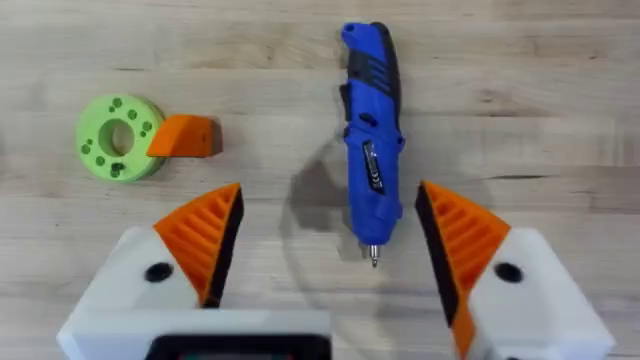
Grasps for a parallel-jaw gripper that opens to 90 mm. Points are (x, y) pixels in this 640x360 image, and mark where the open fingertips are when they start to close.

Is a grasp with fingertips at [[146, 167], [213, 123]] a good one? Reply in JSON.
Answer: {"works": true}

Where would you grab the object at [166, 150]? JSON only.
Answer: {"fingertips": [[139, 139], [214, 135]]}

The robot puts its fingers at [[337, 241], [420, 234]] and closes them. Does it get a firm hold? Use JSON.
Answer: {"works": false, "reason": "slips"}

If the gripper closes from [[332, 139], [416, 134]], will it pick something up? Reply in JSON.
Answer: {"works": true}

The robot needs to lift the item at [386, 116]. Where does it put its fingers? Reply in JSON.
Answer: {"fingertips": [[333, 138], [414, 131]]}

